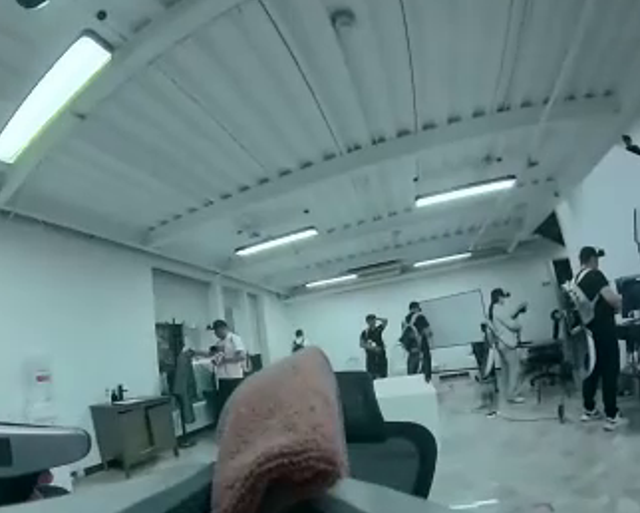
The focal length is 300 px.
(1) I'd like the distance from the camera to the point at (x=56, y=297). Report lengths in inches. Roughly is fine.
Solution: ~95in.
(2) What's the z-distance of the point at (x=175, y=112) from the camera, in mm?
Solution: ~2089mm.
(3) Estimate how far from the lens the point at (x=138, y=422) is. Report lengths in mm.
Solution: ~2431mm.
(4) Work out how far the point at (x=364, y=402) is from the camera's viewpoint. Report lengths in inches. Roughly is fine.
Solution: ~25in.
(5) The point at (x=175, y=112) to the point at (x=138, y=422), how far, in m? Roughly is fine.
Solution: ~3.00m.
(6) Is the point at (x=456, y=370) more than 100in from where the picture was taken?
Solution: Yes.
